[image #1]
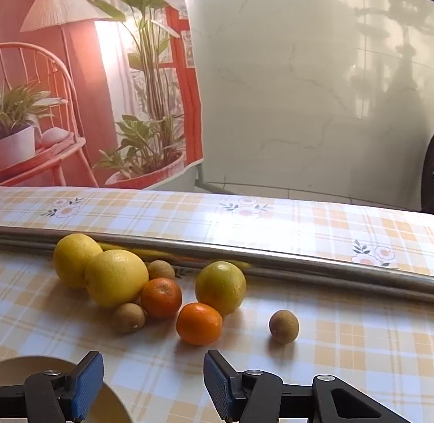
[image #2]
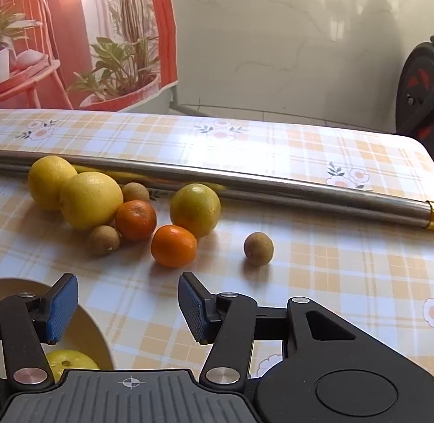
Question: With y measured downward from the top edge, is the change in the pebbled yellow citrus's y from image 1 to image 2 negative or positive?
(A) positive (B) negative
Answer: B

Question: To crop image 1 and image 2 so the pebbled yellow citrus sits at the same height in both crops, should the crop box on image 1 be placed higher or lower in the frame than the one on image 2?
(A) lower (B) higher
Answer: A

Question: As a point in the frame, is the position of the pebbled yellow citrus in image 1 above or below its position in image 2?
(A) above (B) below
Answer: B

